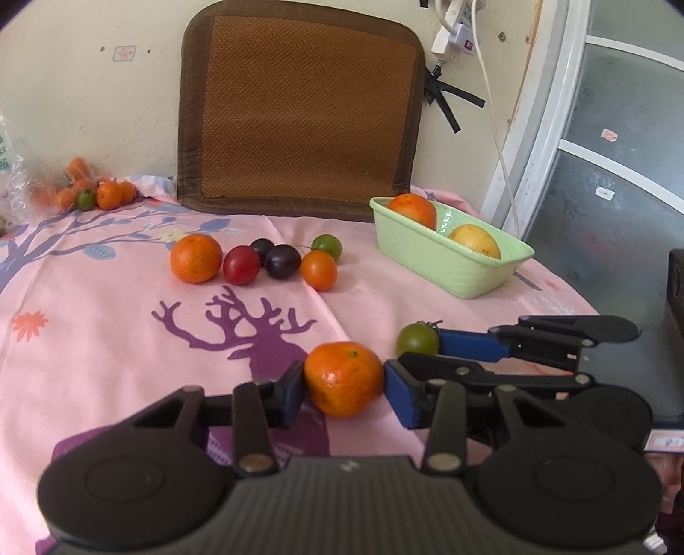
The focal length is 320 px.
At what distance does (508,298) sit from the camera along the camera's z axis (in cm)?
33.6

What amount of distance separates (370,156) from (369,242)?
207 mm

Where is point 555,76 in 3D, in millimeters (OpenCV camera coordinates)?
(466, -489, 474)

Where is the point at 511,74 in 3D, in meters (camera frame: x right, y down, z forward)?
(0.361, -0.488, 0.514)

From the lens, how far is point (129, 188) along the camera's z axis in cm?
33.9

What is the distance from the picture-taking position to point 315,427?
14.8 centimetres

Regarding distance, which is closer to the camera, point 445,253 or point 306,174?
point 445,253

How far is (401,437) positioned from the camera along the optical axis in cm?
15.1

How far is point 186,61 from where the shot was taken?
0.31 meters

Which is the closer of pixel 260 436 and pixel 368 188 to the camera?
pixel 260 436

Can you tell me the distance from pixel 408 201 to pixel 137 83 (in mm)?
414

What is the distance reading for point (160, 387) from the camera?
13.9 cm

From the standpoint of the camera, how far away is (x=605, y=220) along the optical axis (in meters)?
0.44

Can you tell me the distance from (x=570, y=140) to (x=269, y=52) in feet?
1.92

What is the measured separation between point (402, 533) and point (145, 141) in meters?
0.51

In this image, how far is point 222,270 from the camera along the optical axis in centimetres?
22.8

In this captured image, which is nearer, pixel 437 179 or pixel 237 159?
pixel 237 159
